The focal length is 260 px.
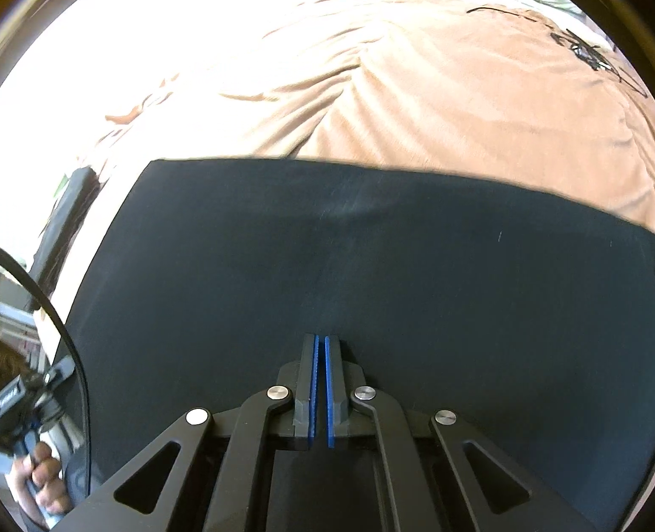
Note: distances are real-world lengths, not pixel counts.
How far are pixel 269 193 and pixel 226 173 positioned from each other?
0.168 feet

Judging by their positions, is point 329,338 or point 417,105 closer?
point 329,338

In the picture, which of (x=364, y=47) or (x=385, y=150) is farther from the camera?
(x=364, y=47)

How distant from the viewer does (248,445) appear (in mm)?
54

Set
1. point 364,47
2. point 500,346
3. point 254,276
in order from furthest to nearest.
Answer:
point 364,47, point 254,276, point 500,346

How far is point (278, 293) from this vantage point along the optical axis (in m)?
0.141

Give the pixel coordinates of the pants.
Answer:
(326, 260)

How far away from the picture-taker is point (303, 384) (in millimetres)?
85

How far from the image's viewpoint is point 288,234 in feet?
0.511

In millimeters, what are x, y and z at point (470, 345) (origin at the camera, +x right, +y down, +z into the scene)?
(67, 36, 108)

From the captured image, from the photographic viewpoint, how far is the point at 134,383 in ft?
0.422

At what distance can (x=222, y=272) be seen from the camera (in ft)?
0.502

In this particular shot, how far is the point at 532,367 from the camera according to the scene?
9.5cm

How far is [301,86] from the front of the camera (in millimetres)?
229

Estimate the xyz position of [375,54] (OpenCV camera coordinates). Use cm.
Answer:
(5.4, -23.0, 22.2)

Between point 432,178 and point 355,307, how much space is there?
0.091m

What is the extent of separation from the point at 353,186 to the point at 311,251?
0.050 m

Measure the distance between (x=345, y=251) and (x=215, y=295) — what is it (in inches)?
3.12
